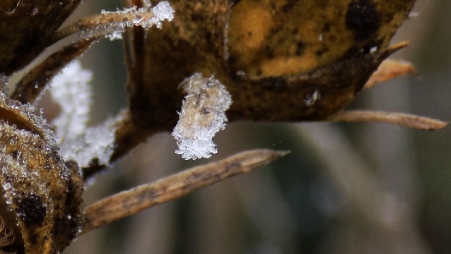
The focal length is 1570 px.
Q: Tell me how far into the scene the frosted twig located at (172, 186) sits, measured from the camera. (Unit: cm) Answer in a sentence.
A: The frosted twig located at (172, 186) sits 9.9 cm from the camera.
Q: Report the depth value at point (25, 232). (Unit: cm) Answer in a sentence.
A: As far as I can tell, point (25, 232) is 9.2 cm from the camera.
Q: Point (233, 61) is how far from the camera? (Unit: cm) Answer in a sentence.
A: Looking through the camera, point (233, 61) is about 9.8 cm away.
